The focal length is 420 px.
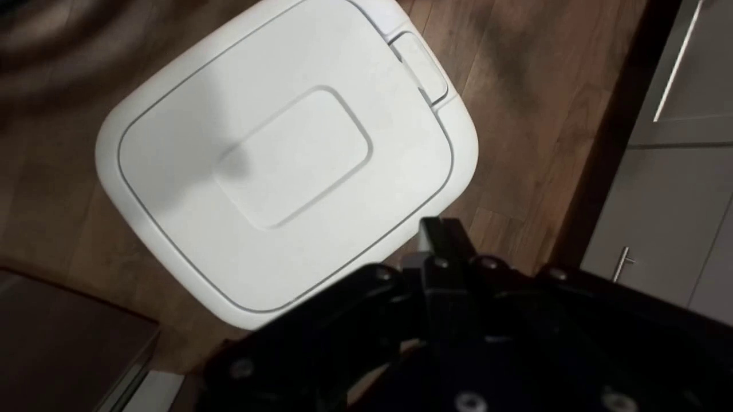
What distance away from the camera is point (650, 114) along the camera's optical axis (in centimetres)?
101.9

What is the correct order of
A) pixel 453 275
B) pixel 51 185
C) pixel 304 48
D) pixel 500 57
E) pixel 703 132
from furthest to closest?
pixel 500 57, pixel 51 185, pixel 703 132, pixel 304 48, pixel 453 275

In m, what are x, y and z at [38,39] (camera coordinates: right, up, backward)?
(-0.730, 0.373, -0.931)

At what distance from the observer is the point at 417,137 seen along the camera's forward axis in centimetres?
49.0

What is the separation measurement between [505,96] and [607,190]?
364mm

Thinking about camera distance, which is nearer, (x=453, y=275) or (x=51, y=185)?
(x=453, y=275)

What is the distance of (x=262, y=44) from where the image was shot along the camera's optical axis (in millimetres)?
461

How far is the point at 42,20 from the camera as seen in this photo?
928 mm

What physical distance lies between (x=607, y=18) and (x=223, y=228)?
119.4 cm

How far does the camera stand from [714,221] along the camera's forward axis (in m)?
0.78

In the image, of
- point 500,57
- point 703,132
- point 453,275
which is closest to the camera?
point 453,275

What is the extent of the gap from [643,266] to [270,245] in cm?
81.1

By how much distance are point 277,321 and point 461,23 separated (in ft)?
3.74

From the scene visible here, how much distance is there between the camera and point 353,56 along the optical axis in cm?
46.9

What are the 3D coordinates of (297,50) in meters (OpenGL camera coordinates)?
(-0.078, 0.173, -0.462)

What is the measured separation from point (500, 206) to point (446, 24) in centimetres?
50.5

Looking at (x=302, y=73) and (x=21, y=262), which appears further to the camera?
(x=21, y=262)

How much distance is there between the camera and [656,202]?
91.8 centimetres

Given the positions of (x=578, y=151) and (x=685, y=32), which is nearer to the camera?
(x=685, y=32)

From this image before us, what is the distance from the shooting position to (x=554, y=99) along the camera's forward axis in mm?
1154

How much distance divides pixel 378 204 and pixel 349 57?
169mm

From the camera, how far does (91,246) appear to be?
1.00 m

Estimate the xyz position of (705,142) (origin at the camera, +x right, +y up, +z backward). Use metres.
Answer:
(0.684, 0.133, -0.854)
